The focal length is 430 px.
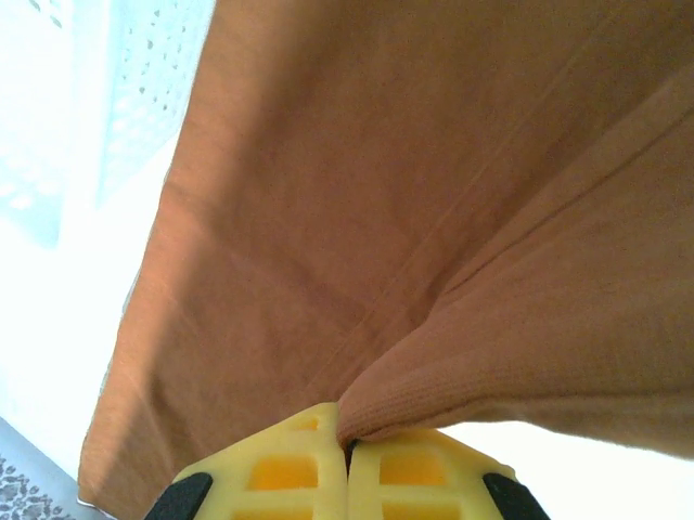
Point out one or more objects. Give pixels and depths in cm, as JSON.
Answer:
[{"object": "brown cloth", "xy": [412, 163], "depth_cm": 20.8}]

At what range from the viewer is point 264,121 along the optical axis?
0.232 meters

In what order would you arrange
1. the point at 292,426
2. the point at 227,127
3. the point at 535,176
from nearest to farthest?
the point at 292,426 → the point at 535,176 → the point at 227,127

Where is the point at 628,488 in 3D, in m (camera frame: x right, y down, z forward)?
(0.172, 0.136, 0.257)

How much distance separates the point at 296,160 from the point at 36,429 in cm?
84.9

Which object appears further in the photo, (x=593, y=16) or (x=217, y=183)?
(x=217, y=183)

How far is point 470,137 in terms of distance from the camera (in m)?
0.191

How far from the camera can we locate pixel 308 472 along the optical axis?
0.235 ft

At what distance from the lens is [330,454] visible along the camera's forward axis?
0.069 m

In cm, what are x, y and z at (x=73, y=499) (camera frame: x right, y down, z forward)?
(-55.3, 47.6, 85.2)

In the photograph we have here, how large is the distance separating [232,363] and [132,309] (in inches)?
4.42

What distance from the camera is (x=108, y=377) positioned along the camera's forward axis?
498 mm

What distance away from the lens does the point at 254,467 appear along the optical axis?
2.66 inches

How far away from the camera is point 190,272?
0.329m

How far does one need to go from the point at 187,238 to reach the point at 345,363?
5.75 inches

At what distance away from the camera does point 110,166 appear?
18.6cm

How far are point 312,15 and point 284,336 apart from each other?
0.697ft

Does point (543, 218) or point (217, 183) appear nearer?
point (543, 218)
